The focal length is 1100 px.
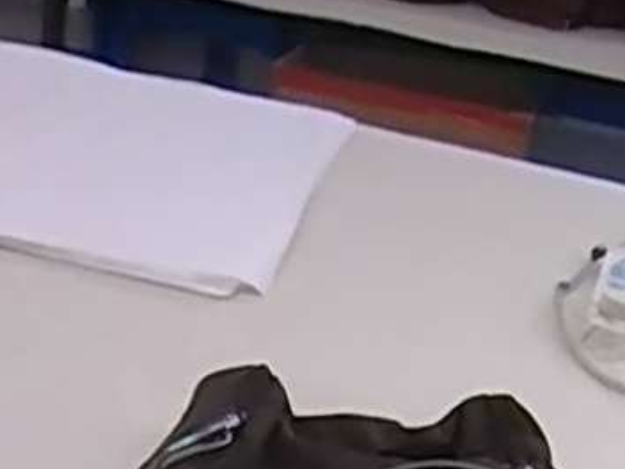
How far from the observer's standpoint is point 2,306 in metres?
1.01

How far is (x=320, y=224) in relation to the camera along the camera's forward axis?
1.10m

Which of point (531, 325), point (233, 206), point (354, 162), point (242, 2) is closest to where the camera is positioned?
point (531, 325)

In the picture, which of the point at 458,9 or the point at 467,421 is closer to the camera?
the point at 467,421

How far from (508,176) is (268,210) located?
0.36 meters

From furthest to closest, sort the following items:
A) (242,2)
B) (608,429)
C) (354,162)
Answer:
(242,2)
(354,162)
(608,429)

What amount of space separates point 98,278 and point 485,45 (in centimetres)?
154.5

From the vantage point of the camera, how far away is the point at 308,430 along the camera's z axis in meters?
0.73

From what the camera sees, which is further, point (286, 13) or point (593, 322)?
point (286, 13)

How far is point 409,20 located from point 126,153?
1058mm

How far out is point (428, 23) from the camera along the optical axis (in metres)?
2.32

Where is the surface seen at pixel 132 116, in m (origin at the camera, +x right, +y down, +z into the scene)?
(-0.219, -0.143, 1.323)

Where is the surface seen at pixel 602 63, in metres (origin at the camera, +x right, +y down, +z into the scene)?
(0.642, -0.380, 2.439)

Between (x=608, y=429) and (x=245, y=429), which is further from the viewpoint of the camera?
(x=608, y=429)

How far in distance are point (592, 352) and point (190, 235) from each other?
65.2 centimetres

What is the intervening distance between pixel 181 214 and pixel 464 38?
3.609 ft

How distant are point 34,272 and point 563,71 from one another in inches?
67.96

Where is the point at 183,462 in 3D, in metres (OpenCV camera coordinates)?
(-0.075, 0.132, 0.637)

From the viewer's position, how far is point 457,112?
7.305 ft

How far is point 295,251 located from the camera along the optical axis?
1058 millimetres

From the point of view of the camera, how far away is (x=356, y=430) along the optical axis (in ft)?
2.33

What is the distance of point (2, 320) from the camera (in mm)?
1027

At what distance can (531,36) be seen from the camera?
234.0 centimetres
